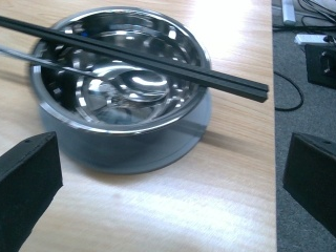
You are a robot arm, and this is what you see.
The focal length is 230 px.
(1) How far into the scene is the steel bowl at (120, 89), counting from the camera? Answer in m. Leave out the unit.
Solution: 0.204
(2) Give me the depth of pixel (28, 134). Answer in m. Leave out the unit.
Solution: 0.181
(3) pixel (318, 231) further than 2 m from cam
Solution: No.
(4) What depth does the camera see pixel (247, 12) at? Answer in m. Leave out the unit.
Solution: 0.323
